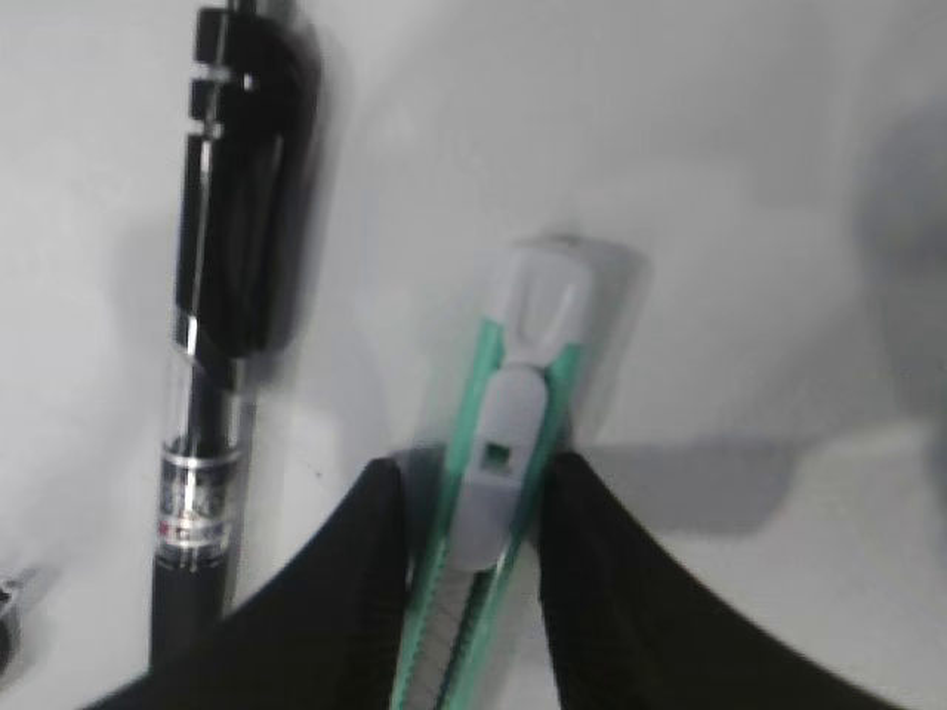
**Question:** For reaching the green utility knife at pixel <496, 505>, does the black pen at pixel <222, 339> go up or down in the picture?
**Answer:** Down

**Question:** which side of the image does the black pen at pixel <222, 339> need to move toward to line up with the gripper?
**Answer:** Right

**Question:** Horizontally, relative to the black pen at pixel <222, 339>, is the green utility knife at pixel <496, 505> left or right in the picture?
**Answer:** Right

